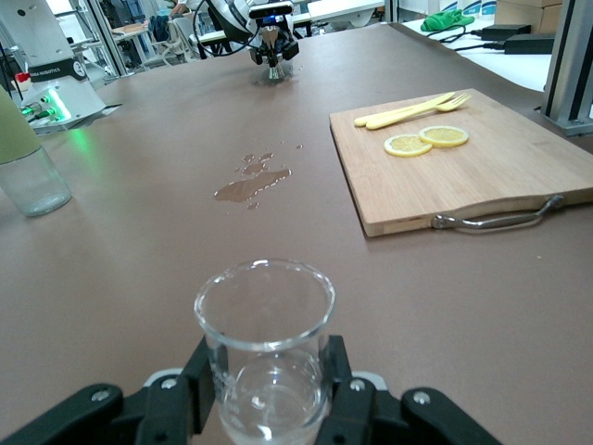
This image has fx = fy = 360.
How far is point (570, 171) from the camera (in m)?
0.337
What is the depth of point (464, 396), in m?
0.202
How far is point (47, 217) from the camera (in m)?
0.503
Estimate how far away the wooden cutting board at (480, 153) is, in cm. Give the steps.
Real size ≈ 24.0 cm
Edges: (346, 175), (563, 140)
Size in the image = √((563 − 346)² + (175 − 140)²) = 220 px
Depth = focal length × real size / size in the image = 360 × 24.0 / 220 = 39.3 cm
